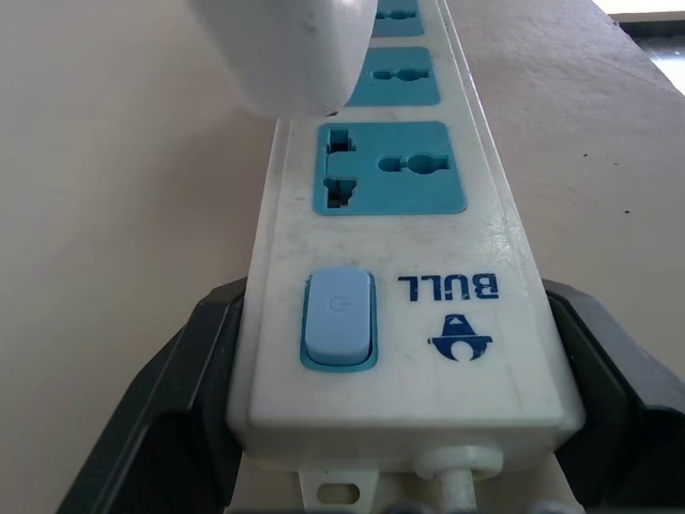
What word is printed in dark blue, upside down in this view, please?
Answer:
BULL
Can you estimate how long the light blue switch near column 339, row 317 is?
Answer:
~0.018 m
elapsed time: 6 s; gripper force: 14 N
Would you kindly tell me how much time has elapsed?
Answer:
6 s
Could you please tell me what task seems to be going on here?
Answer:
Gripping a power strip
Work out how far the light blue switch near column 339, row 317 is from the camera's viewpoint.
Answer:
~0.070 m
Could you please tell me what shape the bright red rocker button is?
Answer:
It's light blue, and a rounded rectangle
